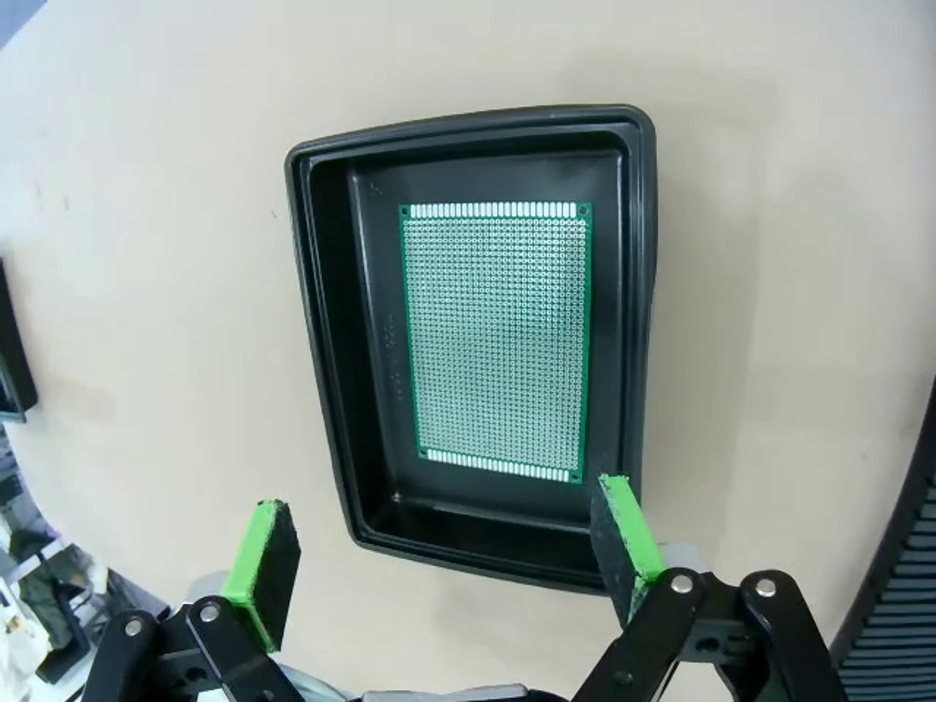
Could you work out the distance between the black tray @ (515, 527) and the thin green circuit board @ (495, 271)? Approximately 4.7 in.
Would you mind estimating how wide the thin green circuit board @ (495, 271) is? Approximately 3.1 in.
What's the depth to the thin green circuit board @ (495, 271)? Approximately 8.2 in.
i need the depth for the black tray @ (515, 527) Approximately 9.6 in.
